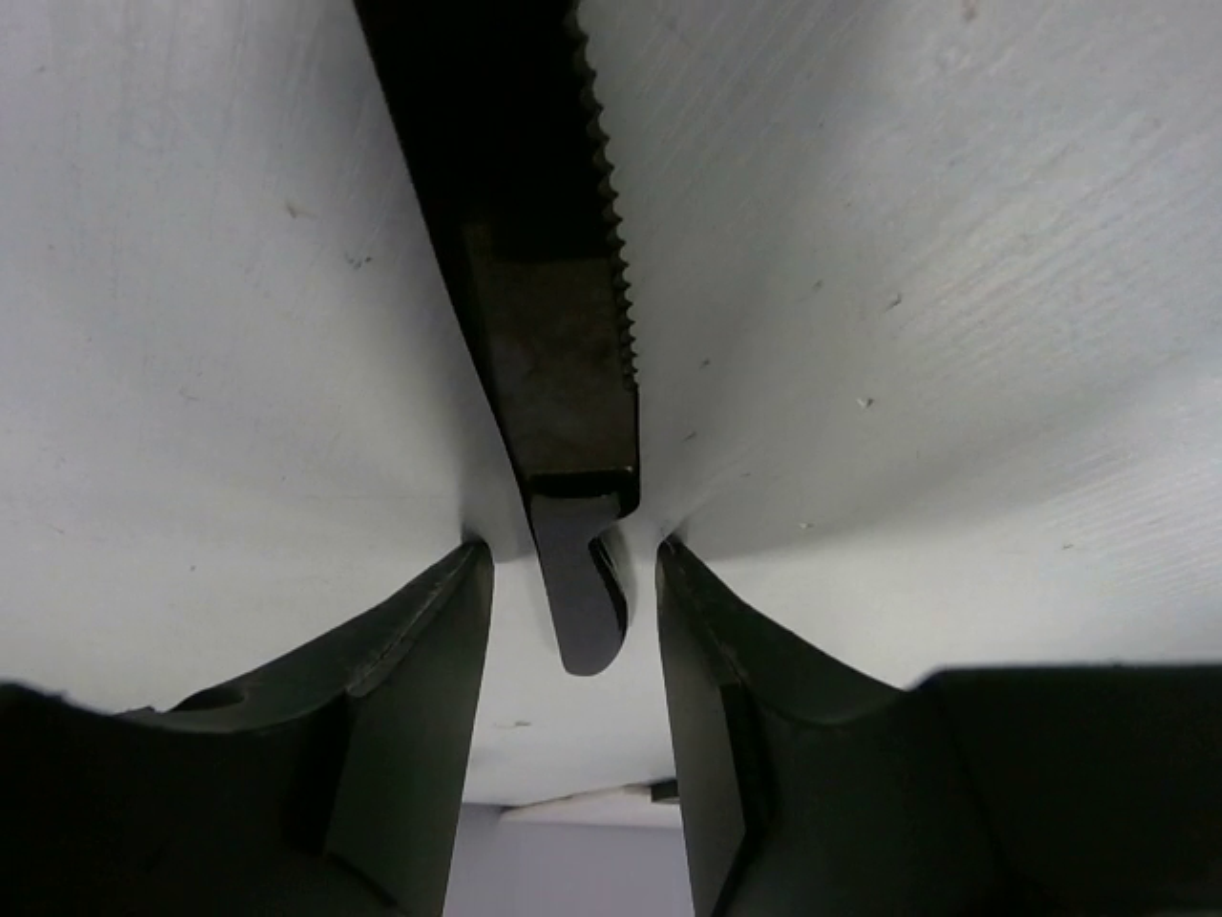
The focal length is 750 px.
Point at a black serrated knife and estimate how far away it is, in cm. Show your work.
Location: (545, 287)
Endpoints: (466, 340), (624, 289)
Size in the image = √((624 − 466)² + (340 − 289)²) = 166 px
Actual size ≈ 1.9 cm
Depth = focal length × actual size ÷ size in the image = 750 × 1.9 ÷ 166 = 8.6 cm
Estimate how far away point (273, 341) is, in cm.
9.1
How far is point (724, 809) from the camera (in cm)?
7.2
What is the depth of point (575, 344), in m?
0.086
